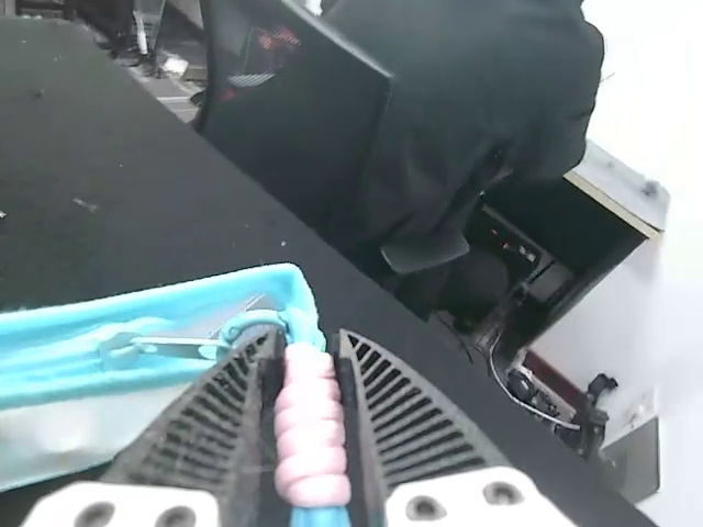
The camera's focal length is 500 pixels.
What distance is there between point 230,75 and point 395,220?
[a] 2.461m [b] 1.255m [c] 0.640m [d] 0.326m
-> d
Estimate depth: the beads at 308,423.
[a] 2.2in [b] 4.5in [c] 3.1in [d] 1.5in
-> b
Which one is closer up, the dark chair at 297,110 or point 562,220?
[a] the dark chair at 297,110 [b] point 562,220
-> a
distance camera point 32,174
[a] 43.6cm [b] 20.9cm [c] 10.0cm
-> a
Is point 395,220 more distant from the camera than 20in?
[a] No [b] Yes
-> b
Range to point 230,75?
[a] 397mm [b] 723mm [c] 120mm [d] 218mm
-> b
